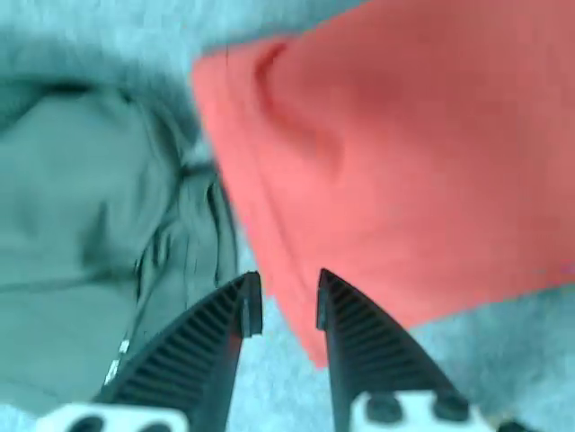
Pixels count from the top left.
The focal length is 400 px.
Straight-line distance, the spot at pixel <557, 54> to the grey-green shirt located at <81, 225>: 0.231 m.
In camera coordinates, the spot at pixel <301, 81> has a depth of 0.191 m.
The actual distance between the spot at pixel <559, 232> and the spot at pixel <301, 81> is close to 0.147 m.
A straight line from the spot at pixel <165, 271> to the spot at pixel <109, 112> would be 0.088 m long.
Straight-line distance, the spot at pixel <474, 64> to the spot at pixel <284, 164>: 0.098 m.
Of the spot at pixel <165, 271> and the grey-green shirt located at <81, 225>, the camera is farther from the spot at pixel <165, 271>.
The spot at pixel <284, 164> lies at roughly 0.201 m from the camera.
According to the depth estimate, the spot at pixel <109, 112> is 0.176 m from the camera.
